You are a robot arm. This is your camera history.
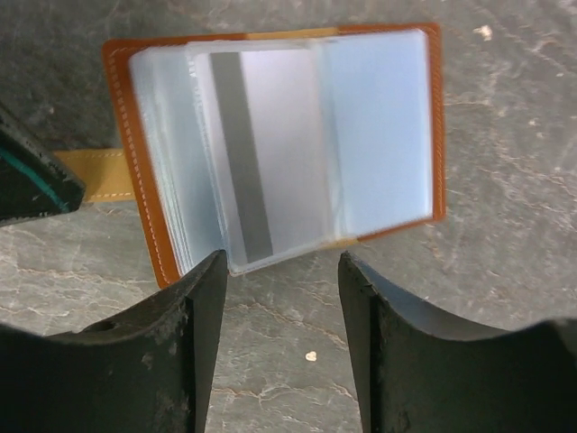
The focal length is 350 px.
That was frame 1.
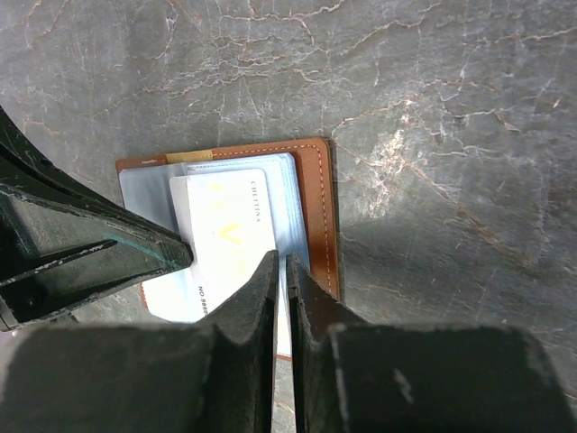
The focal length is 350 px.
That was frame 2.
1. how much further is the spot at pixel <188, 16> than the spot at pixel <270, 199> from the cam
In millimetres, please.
It's 23 millimeters farther away.
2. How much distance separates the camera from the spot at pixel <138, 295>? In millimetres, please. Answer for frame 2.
The spot at pixel <138, 295> sits about 259 millimeters away.
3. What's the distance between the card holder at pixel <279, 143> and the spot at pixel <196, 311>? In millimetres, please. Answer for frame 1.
Straight line: 88 millimeters.
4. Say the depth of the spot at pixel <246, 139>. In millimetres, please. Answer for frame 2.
Close to 164 millimeters.
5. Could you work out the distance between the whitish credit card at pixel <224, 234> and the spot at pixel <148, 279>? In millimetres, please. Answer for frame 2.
About 47 millimeters.
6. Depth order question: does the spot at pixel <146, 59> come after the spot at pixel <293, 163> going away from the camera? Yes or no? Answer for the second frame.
Yes.
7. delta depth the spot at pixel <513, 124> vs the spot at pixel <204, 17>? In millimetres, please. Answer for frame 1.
The gap is 63 millimeters.
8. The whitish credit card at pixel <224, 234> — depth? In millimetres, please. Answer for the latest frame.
Estimated at 166 millimeters.
